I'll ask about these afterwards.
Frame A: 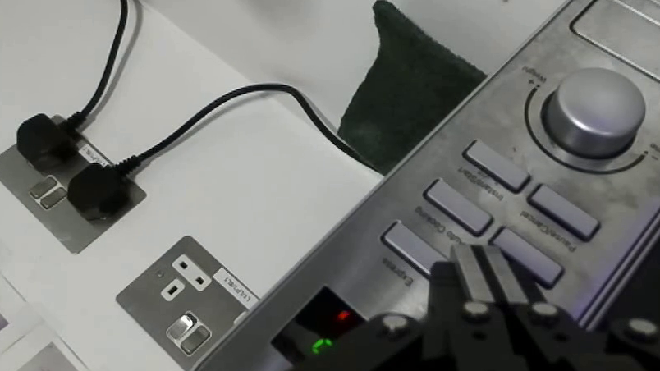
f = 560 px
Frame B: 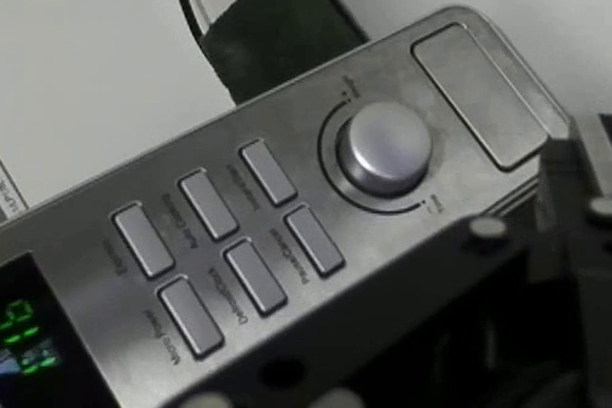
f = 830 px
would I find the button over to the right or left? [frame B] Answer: left
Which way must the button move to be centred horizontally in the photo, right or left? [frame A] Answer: left
